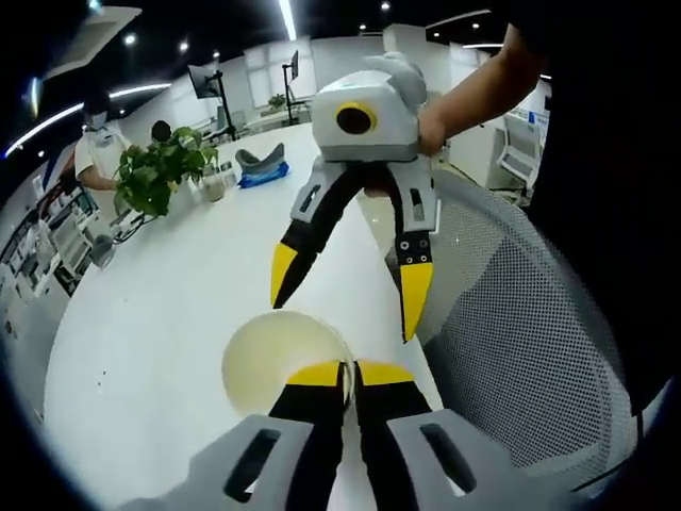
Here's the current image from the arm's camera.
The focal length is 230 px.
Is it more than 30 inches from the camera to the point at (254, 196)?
No.
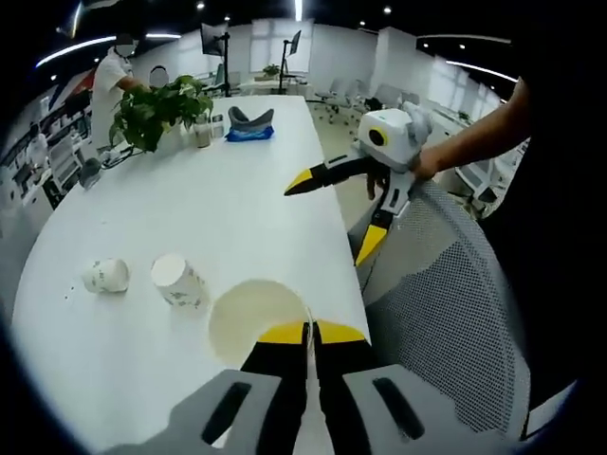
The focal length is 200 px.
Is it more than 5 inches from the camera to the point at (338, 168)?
Yes.
